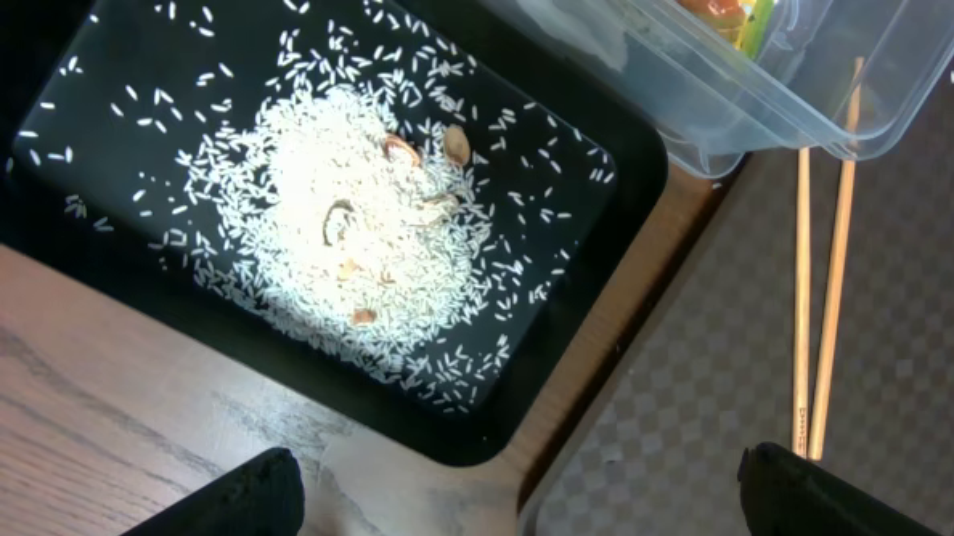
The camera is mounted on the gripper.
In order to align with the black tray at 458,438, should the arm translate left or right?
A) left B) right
A
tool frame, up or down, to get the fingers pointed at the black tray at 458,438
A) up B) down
B
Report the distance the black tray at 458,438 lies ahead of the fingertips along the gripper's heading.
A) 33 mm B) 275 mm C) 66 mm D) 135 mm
D
